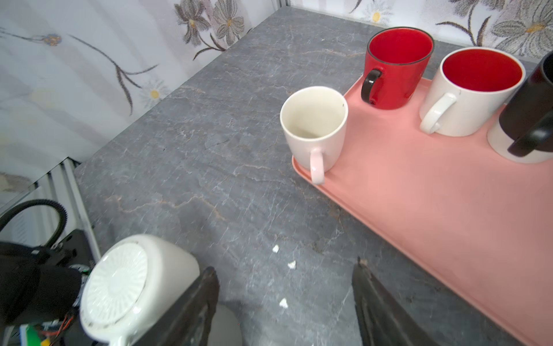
[request] Toward the pink tray located at (459, 206), does the white glazed ceramic mug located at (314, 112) need to move up or down in the image?
[reply] Down
[request] To back off from the pink tray located at (459, 206), should the gripper slide right or left?
[reply] Left
[request] To get to the white glazed ceramic mug in this view, which way must the pink tray located at (459, 206) slide, left or right?
[reply] Left
